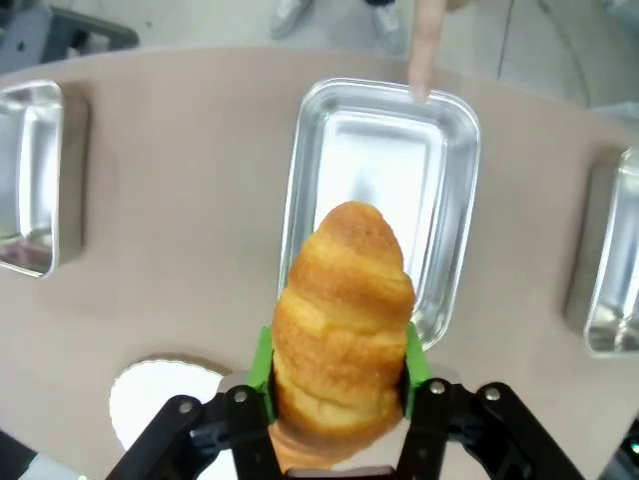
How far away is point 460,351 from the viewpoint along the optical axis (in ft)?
1.035

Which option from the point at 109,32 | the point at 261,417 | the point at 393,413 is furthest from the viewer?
the point at 109,32

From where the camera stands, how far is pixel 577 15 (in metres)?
0.956

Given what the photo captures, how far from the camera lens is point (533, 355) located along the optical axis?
0.312 meters

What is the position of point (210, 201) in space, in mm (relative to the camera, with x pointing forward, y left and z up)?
(304, 96, 40)

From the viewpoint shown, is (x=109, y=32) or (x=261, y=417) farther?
(x=109, y=32)

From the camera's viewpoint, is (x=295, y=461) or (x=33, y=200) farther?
(x=33, y=200)

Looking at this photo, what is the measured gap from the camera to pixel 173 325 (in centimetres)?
33.0

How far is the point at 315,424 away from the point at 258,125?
24.1cm

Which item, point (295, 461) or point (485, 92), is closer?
point (295, 461)

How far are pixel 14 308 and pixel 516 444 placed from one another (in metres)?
0.533

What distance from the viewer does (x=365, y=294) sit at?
0.120 m

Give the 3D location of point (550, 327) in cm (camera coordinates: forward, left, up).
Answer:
(30.5, -23.2, -8.0)

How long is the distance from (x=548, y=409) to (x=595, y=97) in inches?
52.17

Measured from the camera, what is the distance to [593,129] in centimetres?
26.3

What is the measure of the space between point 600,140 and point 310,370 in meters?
0.345

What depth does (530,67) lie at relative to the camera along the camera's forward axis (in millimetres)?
1039

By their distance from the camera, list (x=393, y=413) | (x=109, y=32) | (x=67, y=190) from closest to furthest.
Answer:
(x=393, y=413) < (x=67, y=190) < (x=109, y=32)

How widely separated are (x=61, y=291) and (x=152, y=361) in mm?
142

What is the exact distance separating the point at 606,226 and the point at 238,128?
12.81 inches

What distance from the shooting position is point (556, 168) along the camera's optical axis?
0.276 meters

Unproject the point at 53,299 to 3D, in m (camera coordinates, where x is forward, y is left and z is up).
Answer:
(0.338, 0.313, -0.061)

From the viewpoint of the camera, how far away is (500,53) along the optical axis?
3.419ft
